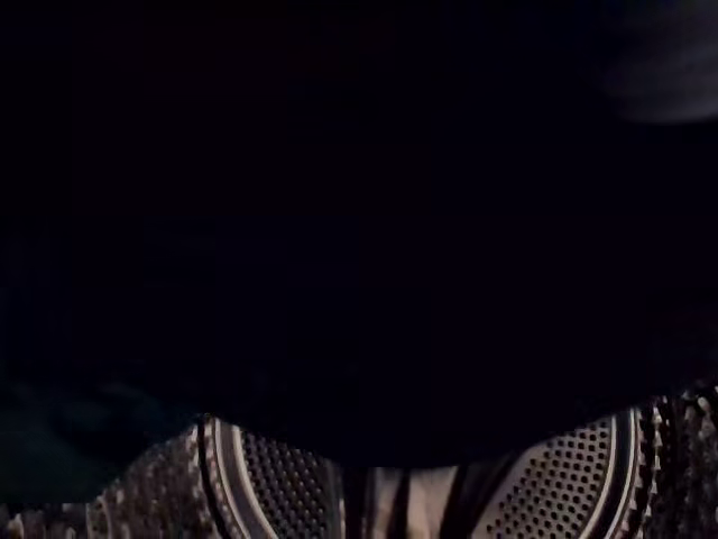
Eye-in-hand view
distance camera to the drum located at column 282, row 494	420 millimeters
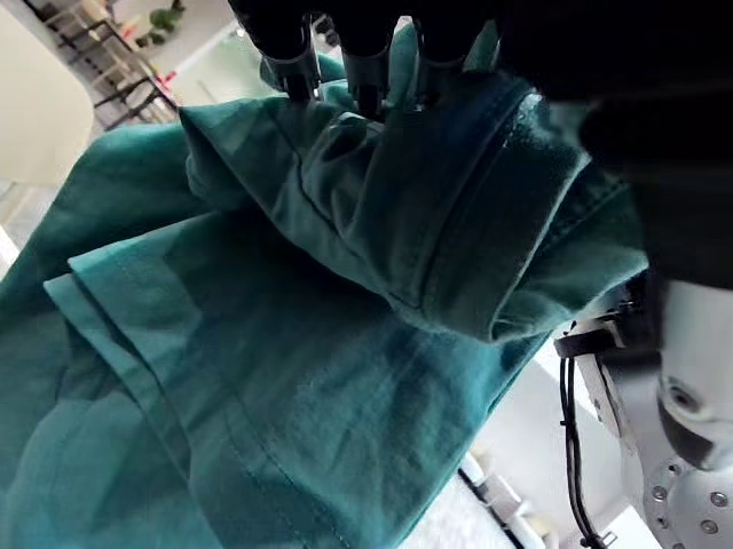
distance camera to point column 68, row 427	148 millimeters
